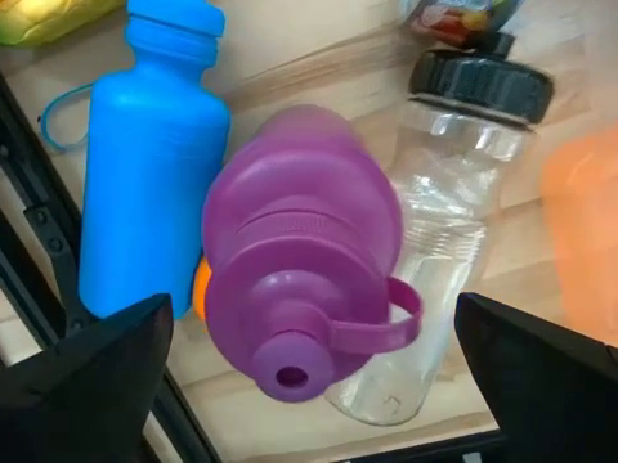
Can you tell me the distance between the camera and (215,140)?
0.703 ft

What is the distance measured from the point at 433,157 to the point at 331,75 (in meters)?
0.08

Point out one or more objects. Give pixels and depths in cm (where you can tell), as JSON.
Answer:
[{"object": "blue bottle", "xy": [140, 169], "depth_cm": 20.4}, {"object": "clear bottle", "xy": [443, 219]}, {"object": "purple bottle", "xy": [301, 259], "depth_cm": 9.5}]

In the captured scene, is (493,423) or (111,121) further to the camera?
(493,423)

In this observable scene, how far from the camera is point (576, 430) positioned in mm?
73

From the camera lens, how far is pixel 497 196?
217mm

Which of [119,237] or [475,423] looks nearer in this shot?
[119,237]

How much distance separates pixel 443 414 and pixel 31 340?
13.36 inches

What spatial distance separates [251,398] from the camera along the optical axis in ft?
1.11

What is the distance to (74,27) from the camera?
0.22 m

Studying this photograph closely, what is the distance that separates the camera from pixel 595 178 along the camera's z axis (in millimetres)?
268

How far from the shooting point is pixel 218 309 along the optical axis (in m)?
0.10

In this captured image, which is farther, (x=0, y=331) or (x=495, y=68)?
(x=0, y=331)

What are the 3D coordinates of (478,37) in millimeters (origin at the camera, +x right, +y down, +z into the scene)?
(73, -85, 187)

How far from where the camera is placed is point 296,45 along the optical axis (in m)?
0.24

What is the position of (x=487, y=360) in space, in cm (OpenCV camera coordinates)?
(4.0, 2.9, 9.5)

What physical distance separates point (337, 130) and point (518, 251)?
179mm

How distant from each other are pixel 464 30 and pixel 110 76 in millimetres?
167
